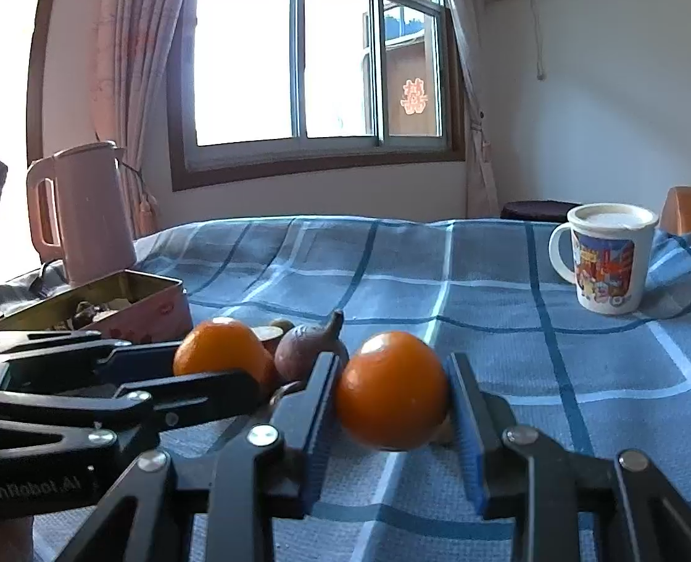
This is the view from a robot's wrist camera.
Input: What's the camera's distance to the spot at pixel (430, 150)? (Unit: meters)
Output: 2.193 meters
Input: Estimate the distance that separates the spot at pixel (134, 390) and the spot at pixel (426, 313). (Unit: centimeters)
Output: 28.4 centimeters
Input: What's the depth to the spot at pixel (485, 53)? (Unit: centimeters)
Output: 225.7 centimeters
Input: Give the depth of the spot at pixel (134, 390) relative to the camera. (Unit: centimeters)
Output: 10.9 centimeters
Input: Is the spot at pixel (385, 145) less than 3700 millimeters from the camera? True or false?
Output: true
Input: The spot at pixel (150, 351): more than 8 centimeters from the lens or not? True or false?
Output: true
